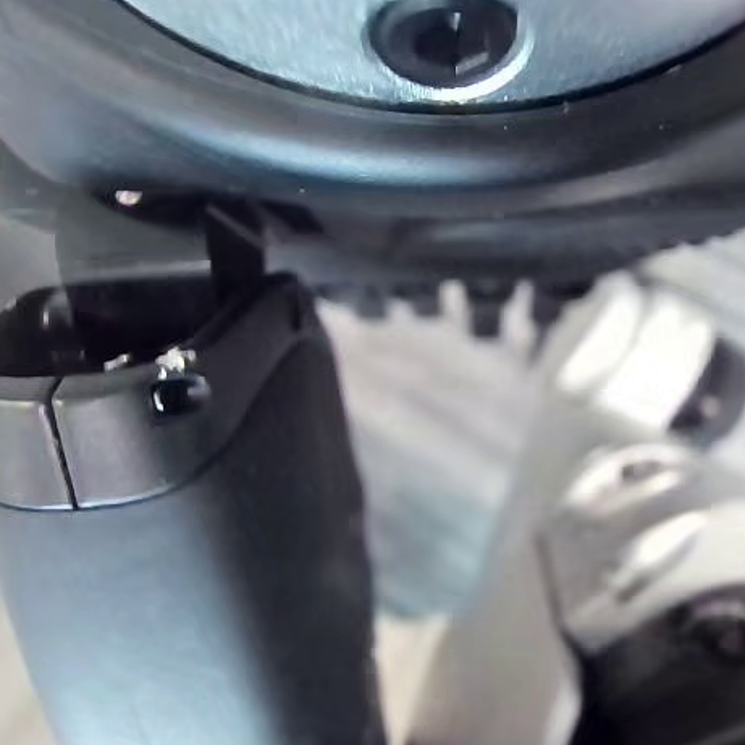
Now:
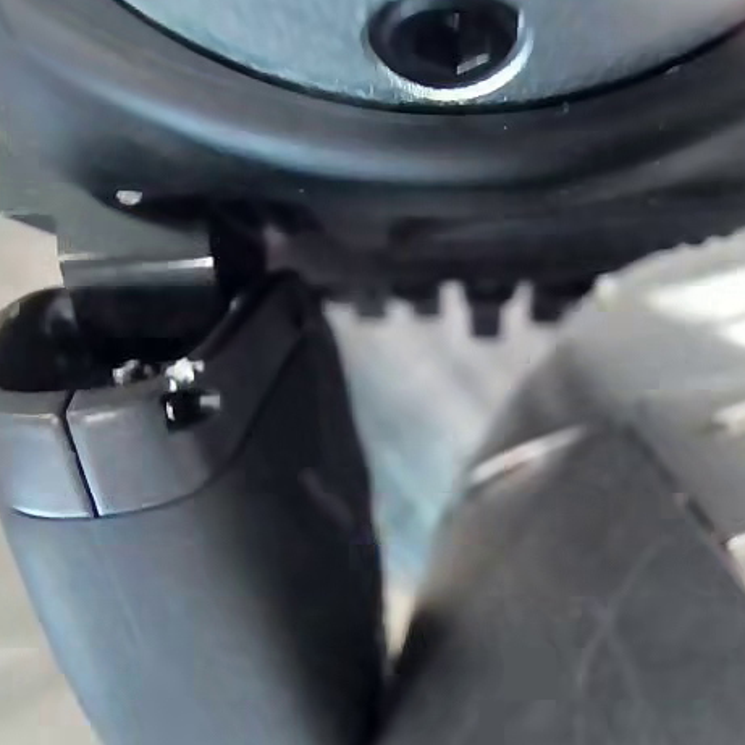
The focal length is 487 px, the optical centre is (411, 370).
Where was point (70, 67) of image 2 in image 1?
on the gripper
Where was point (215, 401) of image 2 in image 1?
moved
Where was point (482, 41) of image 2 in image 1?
on the gripper
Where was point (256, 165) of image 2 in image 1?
on the gripper
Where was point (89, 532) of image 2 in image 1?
moved
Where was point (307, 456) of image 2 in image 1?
on the gripper
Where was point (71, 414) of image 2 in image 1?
on the gripper
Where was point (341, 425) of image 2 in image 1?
on the gripper
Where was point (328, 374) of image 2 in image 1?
on the gripper
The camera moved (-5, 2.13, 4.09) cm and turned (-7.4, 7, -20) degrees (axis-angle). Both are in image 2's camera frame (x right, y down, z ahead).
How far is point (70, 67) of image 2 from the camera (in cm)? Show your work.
Match in image 1: it moves with the camera, so can't triangulate
Depth ≈ 4.7 cm
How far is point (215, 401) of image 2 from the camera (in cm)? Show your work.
Match in image 1: it moved, so can't triangulate
Depth ≈ 5.4 cm
